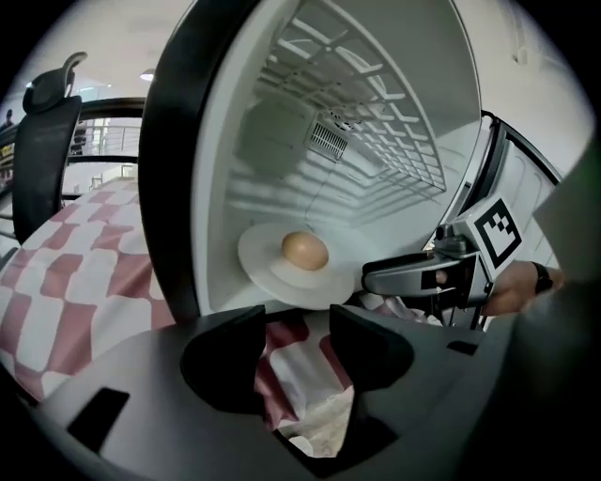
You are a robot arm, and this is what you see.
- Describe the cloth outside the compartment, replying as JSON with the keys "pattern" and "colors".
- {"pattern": "checkered", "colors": ["red", "white"]}
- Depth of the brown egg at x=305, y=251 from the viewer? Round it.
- The camera is 0.15 m from the brown egg at x=305, y=251.
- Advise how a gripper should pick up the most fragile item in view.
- Close the gripper slowly and gently around the egg, using just enough force to hold it without cracking the shell.
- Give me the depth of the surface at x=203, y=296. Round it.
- I'd say 0.07 m.
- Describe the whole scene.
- A brown egg sits on a white plate inside an open, white-walled compartment with a wire rack at the top. A gripper with a black-and-white square marker reaches in from the right, while dark gripper jaws fill the bottom of the view. A checkered cloth and a black chair are visible on the left.
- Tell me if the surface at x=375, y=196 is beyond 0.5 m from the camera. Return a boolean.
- false
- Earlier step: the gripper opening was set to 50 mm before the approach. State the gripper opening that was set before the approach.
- The gripper opening was set to 50 mm.
